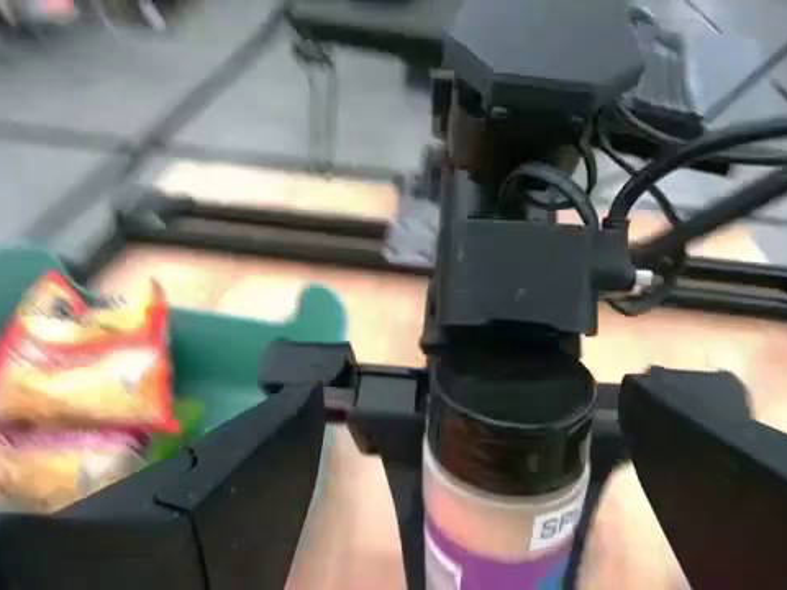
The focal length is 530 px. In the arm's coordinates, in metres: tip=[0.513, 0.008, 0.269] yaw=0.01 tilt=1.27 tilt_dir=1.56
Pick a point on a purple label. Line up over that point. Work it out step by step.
Purple label: at (450, 558)
Where the gripper would land: (448, 503)
Gap right in the image ~ 0.003 m
Gap up in the image ~ -0.002 m
Image right, in the arm's axes = (cos(yaw), sin(yaw)) = (cos(0.01), sin(0.01)) = (1.000, 0.010)
Image up, in the arm's axes = (-sin(yaw), cos(yaw)) = (-0.010, 1.000)
Move = gap right * image right + gap up * image up = 0.003 * (1.000, 0.010) + (-0.002) * (-0.010, 1.000) = (0.003, -0.002) m
Target = tip + move = (0.513, 0.008) + (0.003, -0.002) = (0.516, 0.006) m
Distance to move = sqrt(0.003**2 + (-0.002)**2) = 0.004 m
Already lined up (within 0.02 m)? 0.004 < 0.02, so yes
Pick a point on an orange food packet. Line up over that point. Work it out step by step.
Orange food packet: at (77, 374)
Where the gripper would land: (448, 503)
Gap right in the image ~ -0.219 m
Gap up in the image ~ 0.165 m
Image right, in the arm's axes = (cos(yaw), sin(yaw)) = (cos(0.01), sin(0.01)) = (1.000, 0.010)
Image up, in the arm's axes = (-sin(yaw), cos(yaw)) = (-0.010, 1.000)
Move = gap right * image right + gap up * image up = -0.219 * (1.000, 0.010) + 0.165 * (-0.010, 1.000) = (-0.221, 0.163) m
Target = tip + move = (0.513, 0.008) + (-0.221, 0.163) = (0.292, 0.171) m
Distance to move = sqrt((-0.221)**2 + 0.163**2) = 0.275 m
Already lined up (within 0.02 m)? 0.275 >= 0.02, so no
